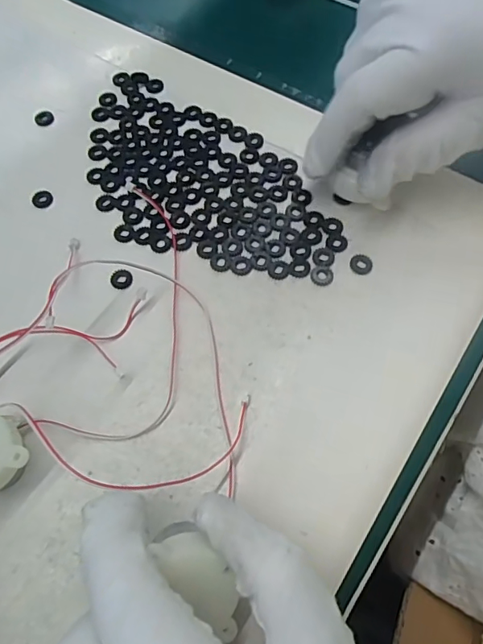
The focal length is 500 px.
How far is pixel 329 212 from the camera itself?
260 mm

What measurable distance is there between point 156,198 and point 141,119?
5.9cm

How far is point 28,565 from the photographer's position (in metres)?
0.20

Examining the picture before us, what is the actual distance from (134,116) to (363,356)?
0.630ft

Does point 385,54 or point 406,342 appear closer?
point 385,54

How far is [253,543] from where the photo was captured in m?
0.16

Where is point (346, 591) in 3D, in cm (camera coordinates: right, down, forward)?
(3.9, 9.9, 18.5)

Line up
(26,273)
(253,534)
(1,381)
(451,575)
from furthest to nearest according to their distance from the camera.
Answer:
(451,575), (26,273), (1,381), (253,534)

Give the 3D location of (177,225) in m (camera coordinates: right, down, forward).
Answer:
(-0.033, -0.050, 0.260)

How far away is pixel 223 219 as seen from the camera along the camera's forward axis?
0.854 feet

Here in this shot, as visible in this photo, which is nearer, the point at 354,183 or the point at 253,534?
the point at 253,534

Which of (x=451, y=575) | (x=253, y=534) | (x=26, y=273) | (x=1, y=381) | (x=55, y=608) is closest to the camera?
(x=253, y=534)

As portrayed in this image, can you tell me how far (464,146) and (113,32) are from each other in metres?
0.24

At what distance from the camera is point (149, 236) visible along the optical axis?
0.26 m

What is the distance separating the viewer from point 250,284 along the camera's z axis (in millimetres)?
245

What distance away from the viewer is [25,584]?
0.629ft

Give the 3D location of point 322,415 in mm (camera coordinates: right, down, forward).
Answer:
(35, 40, 215)

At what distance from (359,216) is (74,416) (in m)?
0.17

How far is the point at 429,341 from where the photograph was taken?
227mm

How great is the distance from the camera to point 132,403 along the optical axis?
221 millimetres

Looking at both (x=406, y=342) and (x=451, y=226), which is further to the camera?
(x=451, y=226)

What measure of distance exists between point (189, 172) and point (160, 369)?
11.4 centimetres

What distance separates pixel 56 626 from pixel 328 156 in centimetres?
22.6
